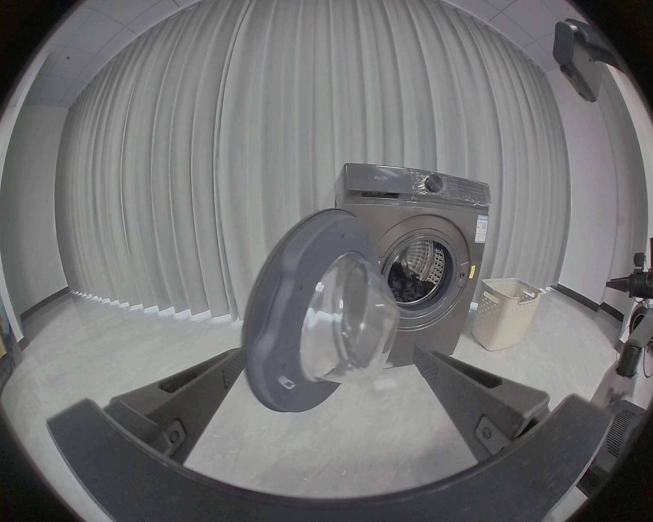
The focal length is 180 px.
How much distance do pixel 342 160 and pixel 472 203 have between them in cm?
65.2

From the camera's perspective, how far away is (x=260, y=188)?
0.843 metres

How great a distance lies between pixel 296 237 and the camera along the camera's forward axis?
0.246m

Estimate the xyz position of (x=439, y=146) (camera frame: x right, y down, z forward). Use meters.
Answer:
(0.661, -0.658, 0.799)

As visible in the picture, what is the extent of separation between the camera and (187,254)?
956 mm

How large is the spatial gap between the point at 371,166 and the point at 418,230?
0.264 metres

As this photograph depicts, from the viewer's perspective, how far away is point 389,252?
1.868 feet

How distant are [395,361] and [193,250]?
4.245ft

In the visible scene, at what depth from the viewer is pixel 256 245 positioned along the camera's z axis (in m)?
0.944

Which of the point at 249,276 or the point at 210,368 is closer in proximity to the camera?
the point at 210,368

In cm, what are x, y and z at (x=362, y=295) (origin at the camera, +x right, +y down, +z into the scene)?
(6.8, 6.6, 31.9)

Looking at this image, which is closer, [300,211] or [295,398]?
[295,398]

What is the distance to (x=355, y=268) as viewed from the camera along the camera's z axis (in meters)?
0.331

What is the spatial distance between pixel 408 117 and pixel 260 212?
3.304ft

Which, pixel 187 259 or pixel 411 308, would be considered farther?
pixel 187 259

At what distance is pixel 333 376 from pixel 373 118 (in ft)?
3.774

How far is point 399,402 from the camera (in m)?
0.549

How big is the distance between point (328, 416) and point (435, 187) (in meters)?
0.880

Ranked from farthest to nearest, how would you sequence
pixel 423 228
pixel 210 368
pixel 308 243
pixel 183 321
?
pixel 183 321 → pixel 423 228 → pixel 308 243 → pixel 210 368

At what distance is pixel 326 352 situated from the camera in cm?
26.8

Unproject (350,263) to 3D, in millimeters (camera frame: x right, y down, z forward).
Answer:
(46, 6, 327)

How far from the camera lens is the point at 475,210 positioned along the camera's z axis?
52.2cm

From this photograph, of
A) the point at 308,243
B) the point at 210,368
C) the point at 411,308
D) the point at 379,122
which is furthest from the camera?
the point at 379,122
